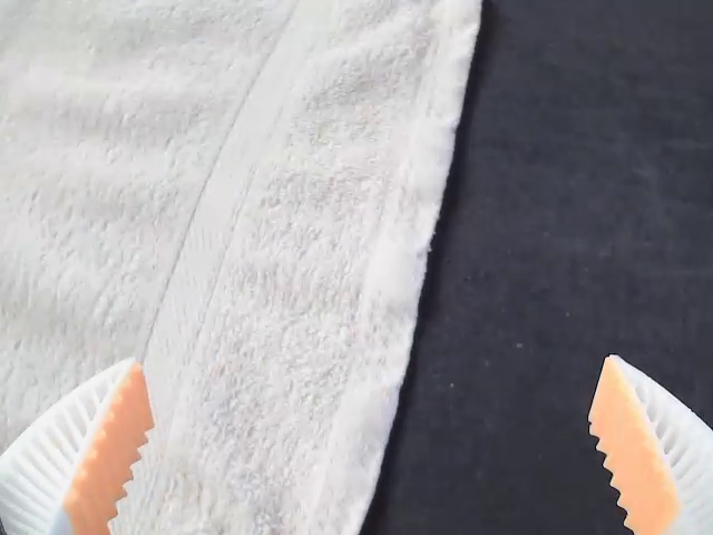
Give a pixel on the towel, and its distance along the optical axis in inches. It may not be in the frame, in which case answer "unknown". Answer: <302, 244>, 8.3 inches
